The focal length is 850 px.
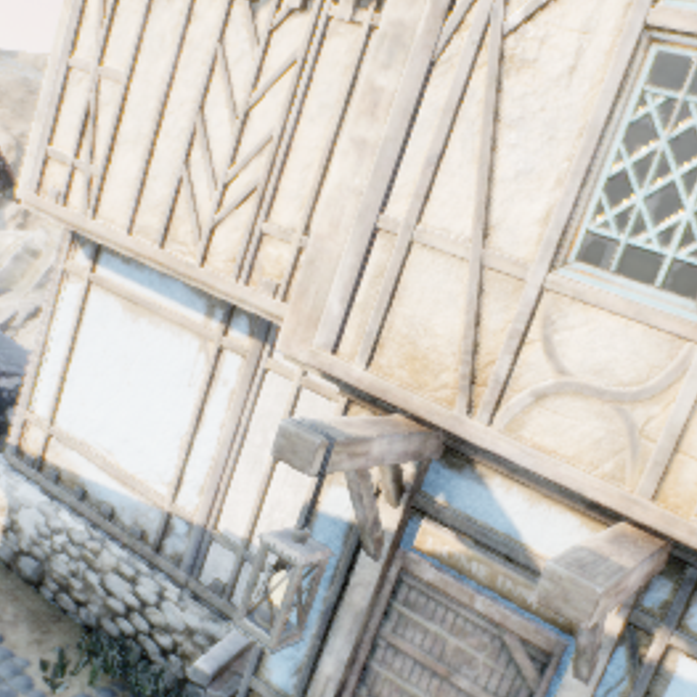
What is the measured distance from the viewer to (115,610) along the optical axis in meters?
8.66

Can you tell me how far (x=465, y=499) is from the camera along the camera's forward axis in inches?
205

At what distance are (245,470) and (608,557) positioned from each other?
4890 millimetres

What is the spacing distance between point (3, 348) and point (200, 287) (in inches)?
277

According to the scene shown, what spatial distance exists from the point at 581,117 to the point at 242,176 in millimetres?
3539

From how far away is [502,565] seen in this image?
4928 mm

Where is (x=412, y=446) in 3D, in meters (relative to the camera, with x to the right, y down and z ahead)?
(0.37, 0.59, 4.91)

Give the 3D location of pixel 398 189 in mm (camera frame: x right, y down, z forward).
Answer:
(316, -957, 5348)

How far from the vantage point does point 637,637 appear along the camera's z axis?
4.61 metres

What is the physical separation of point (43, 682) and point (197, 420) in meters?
2.85

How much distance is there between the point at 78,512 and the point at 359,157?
568 centimetres

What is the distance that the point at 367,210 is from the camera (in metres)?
5.42

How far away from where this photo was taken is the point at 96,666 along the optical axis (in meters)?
7.95

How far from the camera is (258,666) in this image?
598 centimetres

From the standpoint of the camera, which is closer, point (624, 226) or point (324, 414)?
point (624, 226)

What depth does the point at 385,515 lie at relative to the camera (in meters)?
5.34

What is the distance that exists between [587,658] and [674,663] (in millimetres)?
534

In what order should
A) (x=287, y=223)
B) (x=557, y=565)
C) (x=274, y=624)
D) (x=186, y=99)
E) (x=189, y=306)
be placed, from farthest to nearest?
(x=189, y=306)
(x=186, y=99)
(x=287, y=223)
(x=274, y=624)
(x=557, y=565)

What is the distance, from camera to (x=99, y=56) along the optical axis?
8.48 m

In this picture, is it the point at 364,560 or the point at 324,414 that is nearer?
the point at 364,560

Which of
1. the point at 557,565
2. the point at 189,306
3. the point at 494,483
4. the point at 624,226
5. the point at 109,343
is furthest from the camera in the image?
the point at 109,343

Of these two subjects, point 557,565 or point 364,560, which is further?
point 364,560

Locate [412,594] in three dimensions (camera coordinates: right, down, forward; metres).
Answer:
(0.41, 1.60, 5.30)
